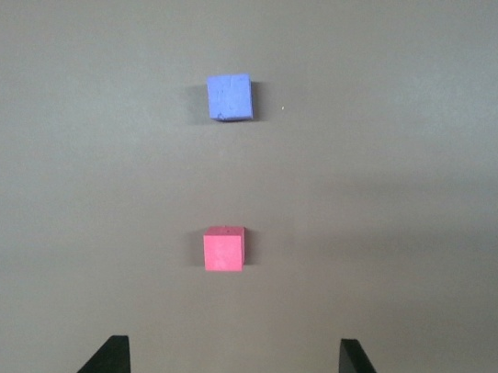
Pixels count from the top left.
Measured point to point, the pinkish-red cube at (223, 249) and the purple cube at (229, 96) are 9.0 in apart.
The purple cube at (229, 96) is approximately 2.5 in in width.
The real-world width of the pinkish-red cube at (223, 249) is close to 2.6 in.
